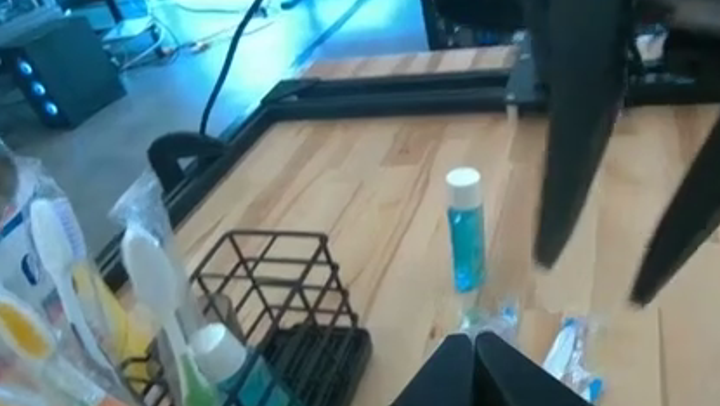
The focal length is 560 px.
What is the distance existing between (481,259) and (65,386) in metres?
0.268

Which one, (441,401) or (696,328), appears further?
(696,328)

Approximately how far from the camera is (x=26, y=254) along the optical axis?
31.5cm

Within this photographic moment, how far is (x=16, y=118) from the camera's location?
11.900 feet

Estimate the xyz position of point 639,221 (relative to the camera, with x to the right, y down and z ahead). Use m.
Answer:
(0.218, 0.014, 0.417)

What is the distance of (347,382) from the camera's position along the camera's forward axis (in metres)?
0.349

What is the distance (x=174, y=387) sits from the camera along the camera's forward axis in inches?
9.06

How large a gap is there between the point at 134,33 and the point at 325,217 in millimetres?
3967

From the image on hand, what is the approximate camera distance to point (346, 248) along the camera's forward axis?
486mm

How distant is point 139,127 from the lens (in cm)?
311.4

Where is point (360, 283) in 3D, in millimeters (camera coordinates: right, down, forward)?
(1, 64, 444)

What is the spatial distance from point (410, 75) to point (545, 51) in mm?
580

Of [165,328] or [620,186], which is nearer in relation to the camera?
[165,328]

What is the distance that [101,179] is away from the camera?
2689 millimetres

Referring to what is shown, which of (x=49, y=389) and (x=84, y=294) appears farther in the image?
(x=84, y=294)

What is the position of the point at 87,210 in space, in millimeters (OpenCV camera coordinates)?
(-1119, 38, 2464)

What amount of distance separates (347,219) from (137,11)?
440.9cm

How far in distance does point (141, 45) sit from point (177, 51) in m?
0.240

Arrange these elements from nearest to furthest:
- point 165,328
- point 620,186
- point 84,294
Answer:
point 165,328 < point 84,294 < point 620,186

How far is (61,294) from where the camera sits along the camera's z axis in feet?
0.824

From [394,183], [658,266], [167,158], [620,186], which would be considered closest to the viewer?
[658,266]

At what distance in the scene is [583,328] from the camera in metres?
0.349

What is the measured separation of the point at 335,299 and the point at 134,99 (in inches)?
133.80
